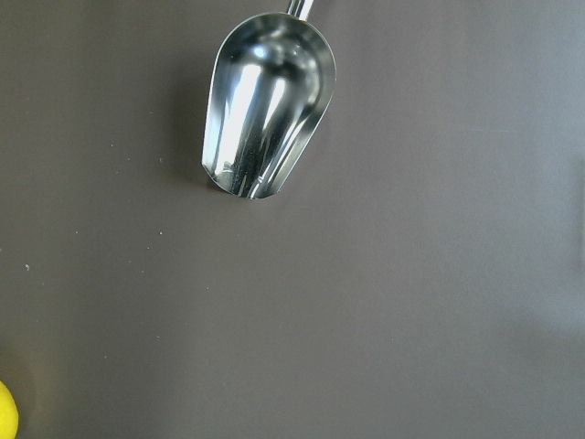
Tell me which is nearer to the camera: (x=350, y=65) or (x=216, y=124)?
(x=216, y=124)

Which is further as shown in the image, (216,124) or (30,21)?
(30,21)

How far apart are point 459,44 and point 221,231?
275mm

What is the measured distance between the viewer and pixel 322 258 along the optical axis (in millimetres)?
366

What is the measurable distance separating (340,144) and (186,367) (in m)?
0.231

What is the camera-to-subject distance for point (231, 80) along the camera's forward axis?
13.52 inches

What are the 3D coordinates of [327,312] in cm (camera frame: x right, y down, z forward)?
(2.9, 8.1, 36.2)

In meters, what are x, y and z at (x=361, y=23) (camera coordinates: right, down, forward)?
(0.062, -0.177, 0.385)

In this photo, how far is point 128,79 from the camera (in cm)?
37.0

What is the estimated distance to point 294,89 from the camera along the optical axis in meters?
0.354

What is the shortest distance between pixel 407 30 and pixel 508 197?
17.7cm

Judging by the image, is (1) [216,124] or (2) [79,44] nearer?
(1) [216,124]

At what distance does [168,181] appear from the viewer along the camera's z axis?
1.196ft

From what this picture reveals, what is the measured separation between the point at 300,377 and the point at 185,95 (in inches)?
10.33

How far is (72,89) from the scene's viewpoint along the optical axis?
0.366m

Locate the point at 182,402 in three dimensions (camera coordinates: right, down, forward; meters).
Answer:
(-0.092, 0.153, 0.350)

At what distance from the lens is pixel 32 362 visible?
346 millimetres

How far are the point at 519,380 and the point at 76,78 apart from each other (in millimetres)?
466

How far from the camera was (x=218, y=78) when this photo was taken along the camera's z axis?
33.8cm

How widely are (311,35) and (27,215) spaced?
279 millimetres

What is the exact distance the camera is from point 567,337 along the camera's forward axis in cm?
37.1
